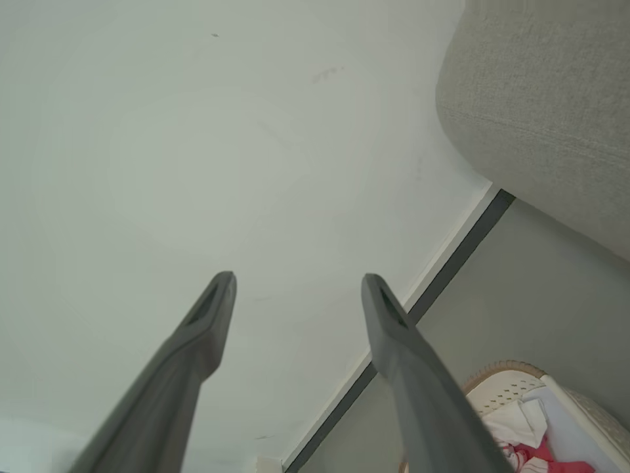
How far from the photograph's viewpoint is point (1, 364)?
25.62 inches

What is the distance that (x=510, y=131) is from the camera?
273 millimetres

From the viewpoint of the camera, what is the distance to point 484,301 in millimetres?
613

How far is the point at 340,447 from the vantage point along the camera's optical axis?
0.836 metres

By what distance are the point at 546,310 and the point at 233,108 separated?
584 mm

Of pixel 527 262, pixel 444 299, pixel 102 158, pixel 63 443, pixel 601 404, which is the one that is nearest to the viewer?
pixel 601 404

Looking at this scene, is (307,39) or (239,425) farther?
(239,425)

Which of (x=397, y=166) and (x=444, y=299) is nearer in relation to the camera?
(x=397, y=166)

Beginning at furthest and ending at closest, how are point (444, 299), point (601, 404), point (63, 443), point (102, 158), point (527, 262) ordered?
point (63, 443) → point (444, 299) → point (527, 262) → point (102, 158) → point (601, 404)

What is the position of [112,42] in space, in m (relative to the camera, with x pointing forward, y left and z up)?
(0.439, 0.281, 0.269)

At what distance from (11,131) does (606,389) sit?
915 mm

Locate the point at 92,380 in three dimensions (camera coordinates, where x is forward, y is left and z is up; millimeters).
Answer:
(711, 538, -345)

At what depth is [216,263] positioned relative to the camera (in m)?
0.615

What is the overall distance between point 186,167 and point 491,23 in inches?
17.50

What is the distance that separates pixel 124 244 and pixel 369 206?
18.07 inches

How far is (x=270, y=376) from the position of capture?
78.3 centimetres

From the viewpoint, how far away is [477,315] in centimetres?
61.4

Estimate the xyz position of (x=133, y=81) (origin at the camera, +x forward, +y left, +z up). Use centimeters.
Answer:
(46.4, 26.5, 22.6)

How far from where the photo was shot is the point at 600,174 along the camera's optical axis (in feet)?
0.659

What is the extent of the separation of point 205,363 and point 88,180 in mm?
571

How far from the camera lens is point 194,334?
78 mm

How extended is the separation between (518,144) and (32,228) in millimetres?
717

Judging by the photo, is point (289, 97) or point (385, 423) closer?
point (289, 97)
